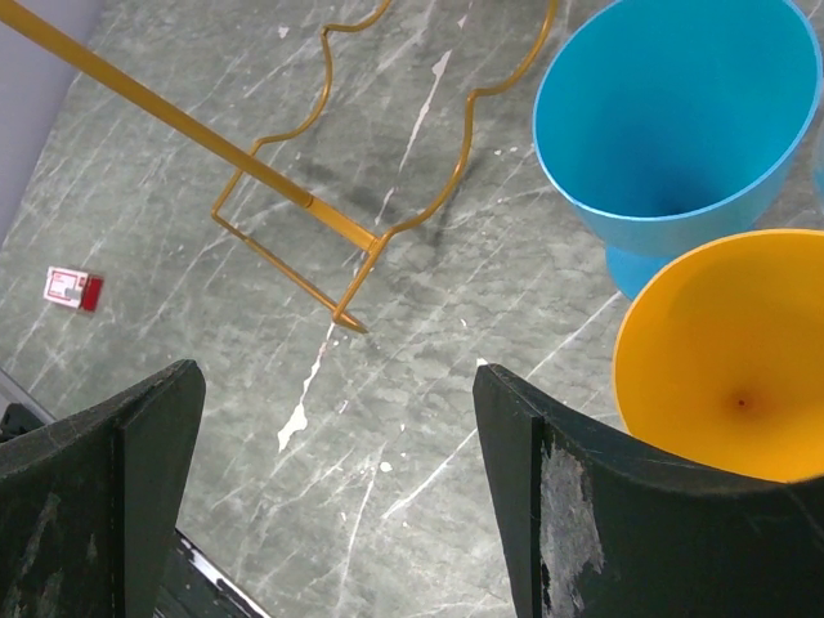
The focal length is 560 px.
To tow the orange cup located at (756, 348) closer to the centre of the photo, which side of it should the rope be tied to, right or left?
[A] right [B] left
[B] left
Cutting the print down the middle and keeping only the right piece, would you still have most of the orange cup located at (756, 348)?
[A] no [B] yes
[B] yes
